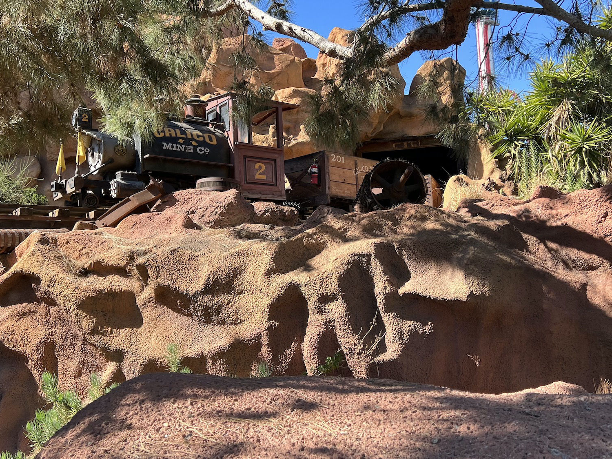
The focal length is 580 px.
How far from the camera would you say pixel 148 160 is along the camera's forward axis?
830 cm

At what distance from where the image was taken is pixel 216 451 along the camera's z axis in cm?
180

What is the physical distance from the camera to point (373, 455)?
174 cm

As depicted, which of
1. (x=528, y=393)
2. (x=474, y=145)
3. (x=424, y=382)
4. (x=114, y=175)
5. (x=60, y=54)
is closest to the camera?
(x=528, y=393)

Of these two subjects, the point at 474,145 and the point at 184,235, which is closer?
the point at 184,235

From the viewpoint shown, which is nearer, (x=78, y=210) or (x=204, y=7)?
(x=204, y=7)

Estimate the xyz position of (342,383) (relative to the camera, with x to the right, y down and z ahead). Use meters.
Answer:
(0.16, 0.66, 2.50)

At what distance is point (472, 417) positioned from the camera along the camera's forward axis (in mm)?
1955

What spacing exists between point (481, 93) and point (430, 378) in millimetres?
3613

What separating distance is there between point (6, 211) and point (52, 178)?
38.8ft

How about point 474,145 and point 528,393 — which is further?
point 474,145

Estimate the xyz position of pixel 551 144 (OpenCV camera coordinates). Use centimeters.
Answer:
(398, -137, 937)

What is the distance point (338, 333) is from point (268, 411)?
1.61m

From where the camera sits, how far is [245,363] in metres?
3.87

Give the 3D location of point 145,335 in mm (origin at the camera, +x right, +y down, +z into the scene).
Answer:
(-1156, 762, 4253)

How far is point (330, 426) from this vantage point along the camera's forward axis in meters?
1.94

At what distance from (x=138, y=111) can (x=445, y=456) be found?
12.9 feet

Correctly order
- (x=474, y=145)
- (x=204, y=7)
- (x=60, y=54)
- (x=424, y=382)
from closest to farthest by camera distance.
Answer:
(x=424, y=382) → (x=60, y=54) → (x=204, y=7) → (x=474, y=145)

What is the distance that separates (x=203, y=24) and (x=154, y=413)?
4.15 metres

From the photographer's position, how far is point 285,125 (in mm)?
17868

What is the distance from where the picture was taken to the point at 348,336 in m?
3.60

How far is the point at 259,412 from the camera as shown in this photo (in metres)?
2.07

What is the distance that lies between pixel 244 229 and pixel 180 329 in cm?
96
